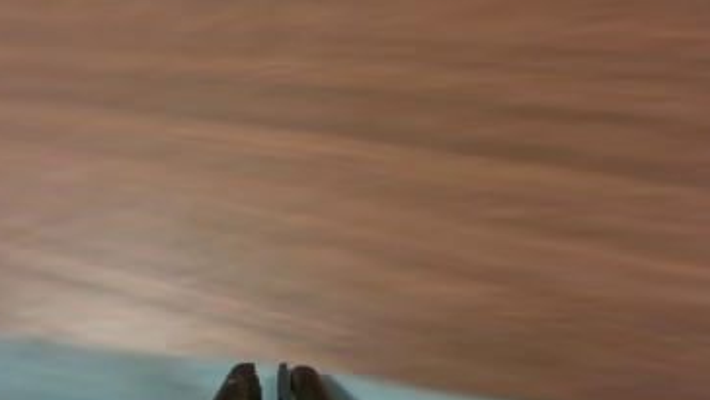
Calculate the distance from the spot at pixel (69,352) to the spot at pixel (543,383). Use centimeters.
8.5 centimeters.
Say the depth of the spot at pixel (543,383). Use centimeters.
10.2 centimeters.
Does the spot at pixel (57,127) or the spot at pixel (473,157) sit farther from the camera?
The spot at pixel (57,127).
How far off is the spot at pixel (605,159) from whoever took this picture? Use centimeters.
11.7 centimeters.
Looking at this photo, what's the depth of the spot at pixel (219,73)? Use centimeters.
14.7 centimeters.
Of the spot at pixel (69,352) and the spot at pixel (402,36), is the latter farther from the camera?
Yes.
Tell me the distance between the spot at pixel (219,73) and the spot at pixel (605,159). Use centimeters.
8.5 centimeters.
